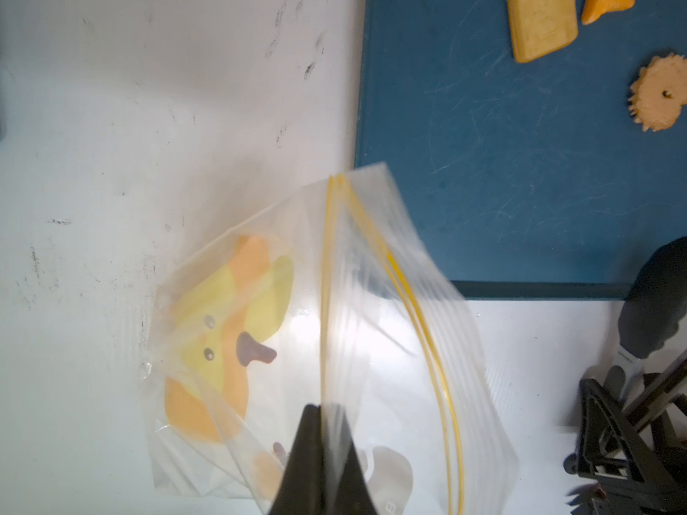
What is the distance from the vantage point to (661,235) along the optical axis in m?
0.247

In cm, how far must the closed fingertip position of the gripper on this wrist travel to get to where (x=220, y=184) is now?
14.7

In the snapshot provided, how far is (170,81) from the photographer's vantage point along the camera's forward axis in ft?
0.526

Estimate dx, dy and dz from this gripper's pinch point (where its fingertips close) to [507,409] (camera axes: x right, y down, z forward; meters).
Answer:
(0.161, 0.085, 0.190)

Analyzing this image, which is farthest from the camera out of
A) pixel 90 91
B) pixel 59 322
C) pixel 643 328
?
pixel 643 328

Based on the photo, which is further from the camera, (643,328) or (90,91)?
(643,328)

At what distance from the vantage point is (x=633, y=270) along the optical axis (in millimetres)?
253

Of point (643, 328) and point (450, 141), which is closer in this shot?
point (450, 141)

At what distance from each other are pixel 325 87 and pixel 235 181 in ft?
0.259

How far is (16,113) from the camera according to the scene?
151 mm

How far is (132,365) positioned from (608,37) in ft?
1.270

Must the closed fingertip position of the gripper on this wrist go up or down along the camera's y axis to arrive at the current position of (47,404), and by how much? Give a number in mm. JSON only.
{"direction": "down", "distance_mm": 57}

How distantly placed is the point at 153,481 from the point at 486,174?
0.361m

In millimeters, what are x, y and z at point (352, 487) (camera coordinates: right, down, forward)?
(2, 47, 63)

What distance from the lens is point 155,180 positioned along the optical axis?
174mm

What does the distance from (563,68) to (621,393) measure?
0.270 metres

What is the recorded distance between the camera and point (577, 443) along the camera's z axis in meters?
0.307

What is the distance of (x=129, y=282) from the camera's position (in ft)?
0.622

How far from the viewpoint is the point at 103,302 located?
19.1cm

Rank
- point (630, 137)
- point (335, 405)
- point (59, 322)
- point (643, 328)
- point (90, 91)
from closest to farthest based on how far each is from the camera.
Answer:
point (335, 405) < point (90, 91) < point (59, 322) < point (630, 137) < point (643, 328)

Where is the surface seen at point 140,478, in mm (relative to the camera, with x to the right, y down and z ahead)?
(-179, 182, 241)

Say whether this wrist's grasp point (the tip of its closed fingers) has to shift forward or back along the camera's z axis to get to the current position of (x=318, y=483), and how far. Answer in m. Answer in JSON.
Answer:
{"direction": "back", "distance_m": 0.029}

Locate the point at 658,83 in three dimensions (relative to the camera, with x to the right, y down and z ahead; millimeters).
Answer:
(204, -106, 201)

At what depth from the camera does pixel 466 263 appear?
0.736 ft

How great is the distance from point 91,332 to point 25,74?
155 millimetres

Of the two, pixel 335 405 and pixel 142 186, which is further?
pixel 142 186

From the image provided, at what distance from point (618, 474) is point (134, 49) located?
474mm
